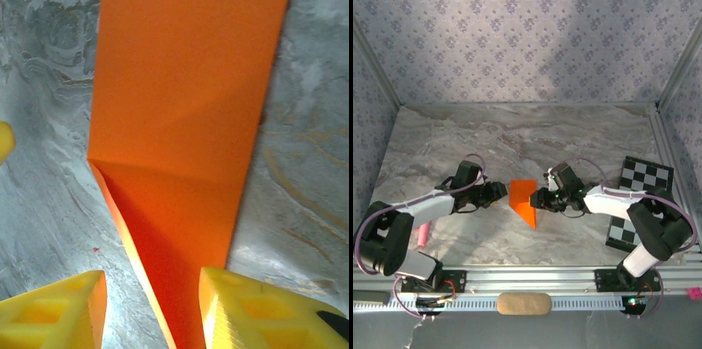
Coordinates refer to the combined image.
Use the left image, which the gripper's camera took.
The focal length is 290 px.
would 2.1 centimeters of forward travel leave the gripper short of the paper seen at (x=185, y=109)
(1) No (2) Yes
2
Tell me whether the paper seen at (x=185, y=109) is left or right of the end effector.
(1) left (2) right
2
